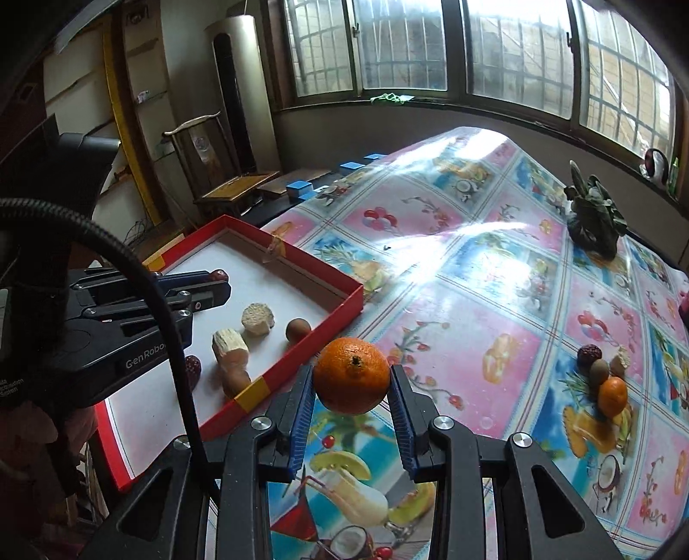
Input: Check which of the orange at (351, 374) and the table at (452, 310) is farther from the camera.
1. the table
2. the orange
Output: 1. the table
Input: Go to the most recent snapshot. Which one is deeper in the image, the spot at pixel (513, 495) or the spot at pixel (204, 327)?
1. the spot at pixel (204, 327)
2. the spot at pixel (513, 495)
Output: 1. the spot at pixel (204, 327)
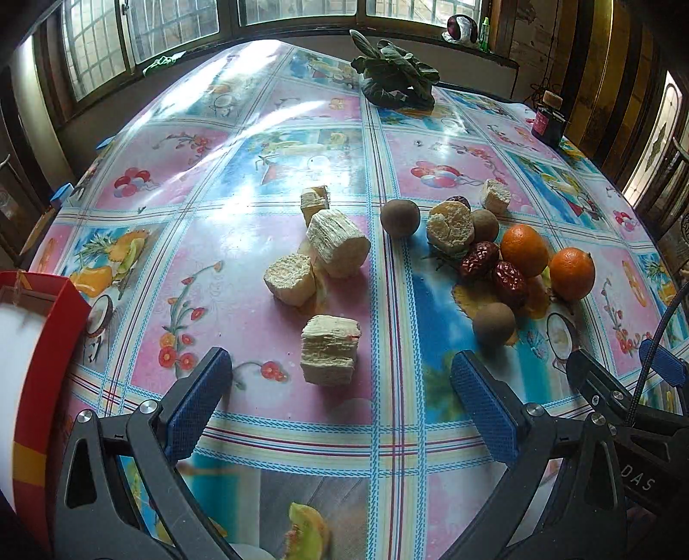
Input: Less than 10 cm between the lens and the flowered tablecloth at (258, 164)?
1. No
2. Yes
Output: 1. No
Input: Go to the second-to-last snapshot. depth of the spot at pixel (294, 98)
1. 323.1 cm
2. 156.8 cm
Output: 2. 156.8 cm
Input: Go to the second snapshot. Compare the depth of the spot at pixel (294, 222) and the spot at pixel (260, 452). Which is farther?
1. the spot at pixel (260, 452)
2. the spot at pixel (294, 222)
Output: 2. the spot at pixel (294, 222)
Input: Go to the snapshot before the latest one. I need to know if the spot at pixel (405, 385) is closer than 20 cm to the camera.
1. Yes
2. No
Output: 1. Yes
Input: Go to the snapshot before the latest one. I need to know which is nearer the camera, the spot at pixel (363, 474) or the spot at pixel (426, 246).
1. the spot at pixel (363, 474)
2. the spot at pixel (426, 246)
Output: 1. the spot at pixel (363, 474)
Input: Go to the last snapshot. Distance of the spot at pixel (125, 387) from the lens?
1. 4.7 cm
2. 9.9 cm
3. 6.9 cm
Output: 2. 9.9 cm
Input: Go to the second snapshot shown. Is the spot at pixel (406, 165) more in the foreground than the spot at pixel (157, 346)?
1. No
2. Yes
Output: 1. No
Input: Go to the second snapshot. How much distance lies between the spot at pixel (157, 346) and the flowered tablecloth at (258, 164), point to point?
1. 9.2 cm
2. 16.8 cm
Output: 2. 16.8 cm
